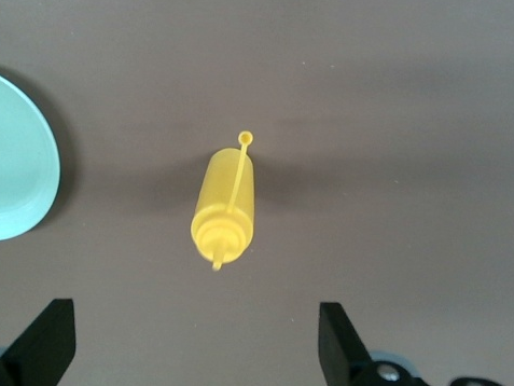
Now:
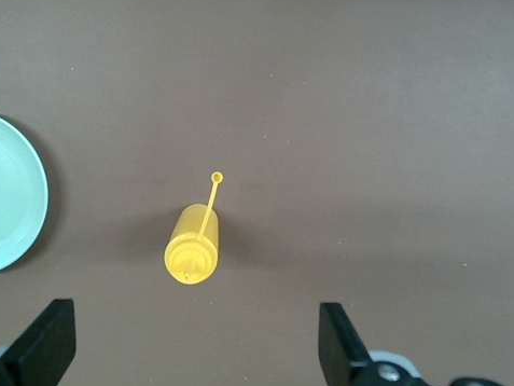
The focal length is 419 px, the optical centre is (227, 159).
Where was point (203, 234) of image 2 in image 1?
[234, 204]
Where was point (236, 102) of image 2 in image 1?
[265, 22]
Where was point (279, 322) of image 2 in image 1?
[327, 268]
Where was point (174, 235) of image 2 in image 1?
[200, 204]
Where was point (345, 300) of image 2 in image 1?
[401, 242]
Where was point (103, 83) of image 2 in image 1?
[100, 12]
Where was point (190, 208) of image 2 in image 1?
[219, 156]
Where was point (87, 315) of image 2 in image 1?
[122, 268]
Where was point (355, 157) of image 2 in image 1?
[418, 80]
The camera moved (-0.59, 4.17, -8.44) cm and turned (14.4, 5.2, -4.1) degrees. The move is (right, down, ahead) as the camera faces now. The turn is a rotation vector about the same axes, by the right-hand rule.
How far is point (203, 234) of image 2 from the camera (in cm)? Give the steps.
In image 1: (234, 204)
Lens distortion: small
Without the rotation = (234, 204) rotated by (-14.4, -5.2, 4.1) degrees = (188, 315)
Parallax in y = 315 - 234 = 81 px
Pixels from centre = 315 - 159 = 156 px
Depth = (focal length * move down - pixels from centre * move ahead) / parallax = (419 * 4.17 - 156 * (-8.44)) / 81 = (1747.23 - (-1316.64)) / 81 = 3063.87 / 81 = 37.8 cm
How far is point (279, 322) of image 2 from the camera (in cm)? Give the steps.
In image 1: (327, 268)
Lens distortion: small
Without the rotation = (327, 268) rotated by (-14.4, -5.2, 4.1) degrees = (283, 394)
Parallax in y = 394 - 322 = 72 px
Pixels from centre = 394 - 159 = 235 px
Depth = (focal length * move down - pixels from centre * move ahead) / parallax = (419 * 4.17 - 235 * (-8.44)) / 72 = (1747.23 - (-1983.4)) / 72 = 3730.63 / 72 = 51.8 cm
